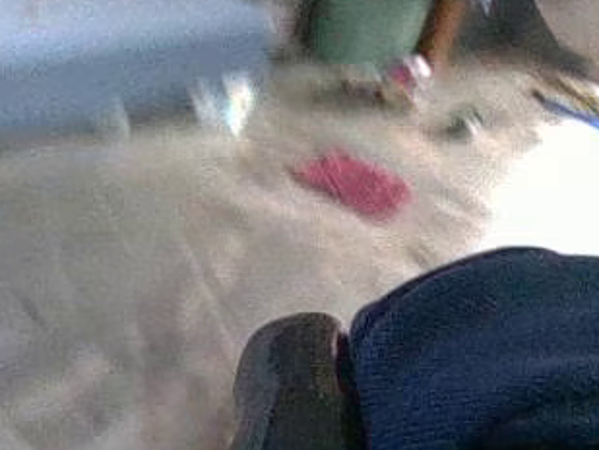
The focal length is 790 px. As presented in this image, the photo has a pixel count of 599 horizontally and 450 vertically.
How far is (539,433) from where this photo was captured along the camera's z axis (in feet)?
0.207

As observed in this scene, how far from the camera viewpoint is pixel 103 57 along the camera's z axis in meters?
0.431

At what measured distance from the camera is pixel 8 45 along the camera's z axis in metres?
0.397

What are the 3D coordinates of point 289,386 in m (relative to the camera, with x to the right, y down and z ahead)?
(-0.001, 0.015, 0.074)

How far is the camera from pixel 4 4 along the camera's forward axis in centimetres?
44.3

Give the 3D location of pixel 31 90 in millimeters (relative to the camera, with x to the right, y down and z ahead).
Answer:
(-132, -65, 401)

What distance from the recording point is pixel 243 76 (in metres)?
0.528

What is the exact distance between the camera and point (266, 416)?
2.76 inches

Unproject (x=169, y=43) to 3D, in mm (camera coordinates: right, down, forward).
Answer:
(-74, -102, 466)

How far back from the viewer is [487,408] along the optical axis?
0.064m

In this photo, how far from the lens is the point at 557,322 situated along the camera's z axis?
76mm

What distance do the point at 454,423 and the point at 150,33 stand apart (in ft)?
1.383

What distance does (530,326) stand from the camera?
7.5 centimetres
